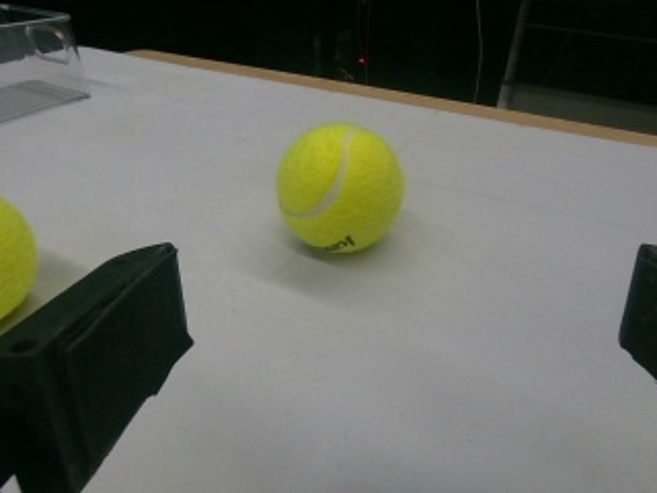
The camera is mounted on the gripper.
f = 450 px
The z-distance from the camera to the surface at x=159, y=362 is 0.08 m.
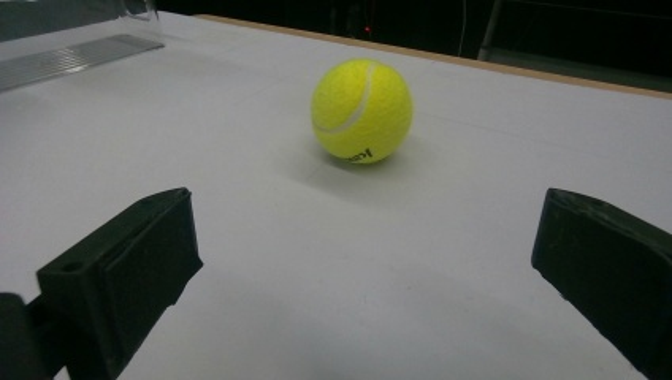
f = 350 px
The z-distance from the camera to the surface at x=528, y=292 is 0.16 m.
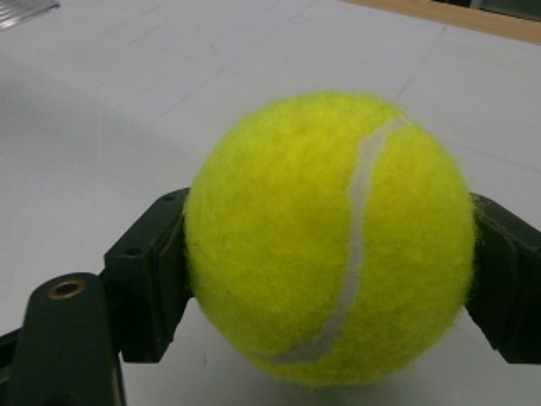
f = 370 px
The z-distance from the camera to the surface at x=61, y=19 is 0.33 m.
